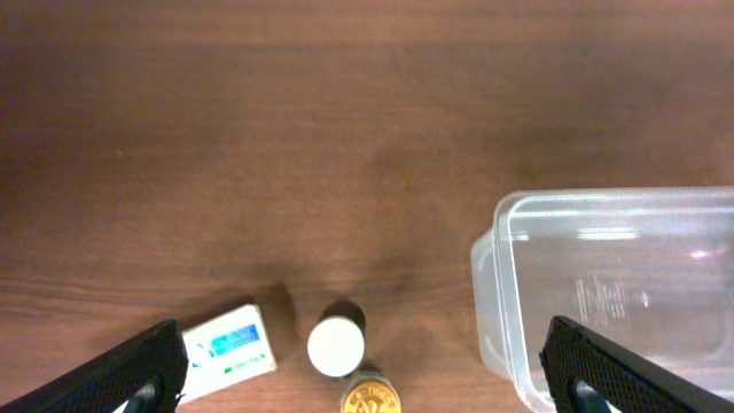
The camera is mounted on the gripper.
left/right distance from the fingertips to the container @ <608, 257>
(1) 21.6 centimeters to the right (2) 21.6 centimeters to the left
Answer: 1
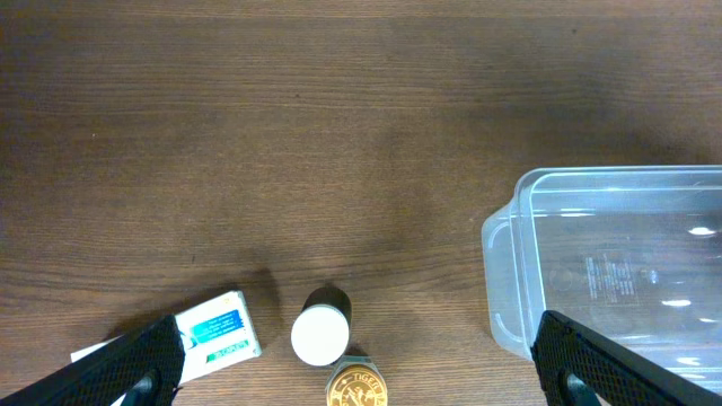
left/right distance from the fingertips to the container @ <602, 238>
(1) 21.5 centimeters to the left (2) 21.5 centimeters to the right
Answer: 2
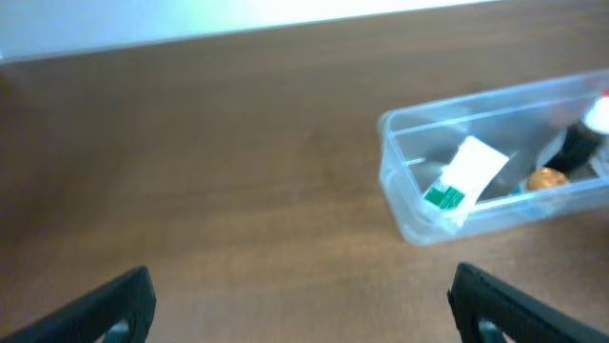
left/right distance from the fingertips to the container @ <517, 117>
(1) 26.9 centimeters to the right (2) 26.9 centimeters to the left
Answer: 1
